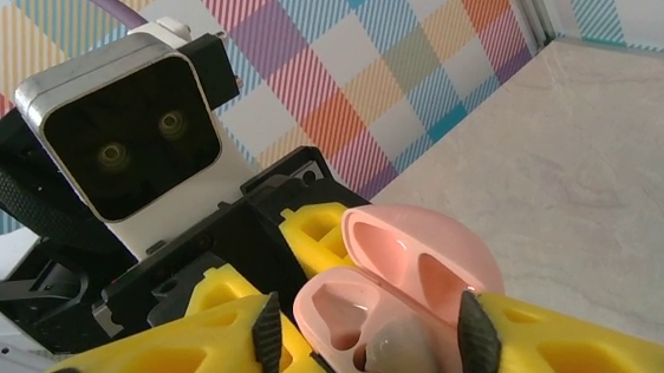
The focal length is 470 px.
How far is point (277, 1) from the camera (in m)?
0.664
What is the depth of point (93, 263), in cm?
22.2
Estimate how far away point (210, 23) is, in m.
0.635
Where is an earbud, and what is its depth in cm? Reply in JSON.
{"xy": [401, 354], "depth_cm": 9.2}
